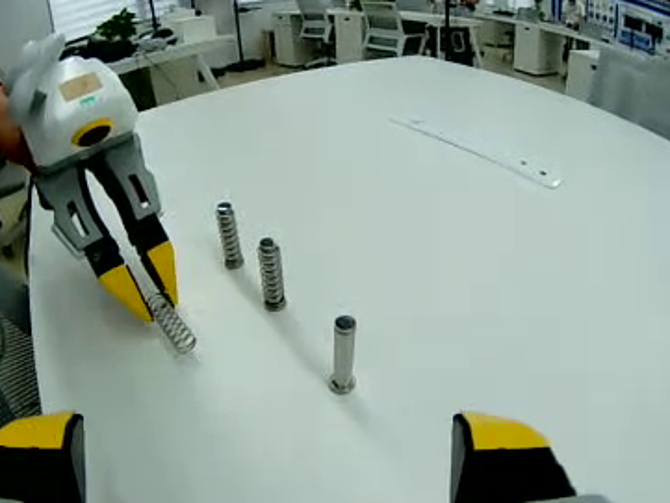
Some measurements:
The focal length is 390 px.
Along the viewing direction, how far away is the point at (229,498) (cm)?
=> 17.7cm.
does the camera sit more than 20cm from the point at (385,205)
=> Yep.
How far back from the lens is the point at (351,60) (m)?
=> 3.742m.
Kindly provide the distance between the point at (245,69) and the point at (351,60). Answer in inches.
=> 63.2in.
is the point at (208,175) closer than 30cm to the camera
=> Nope.
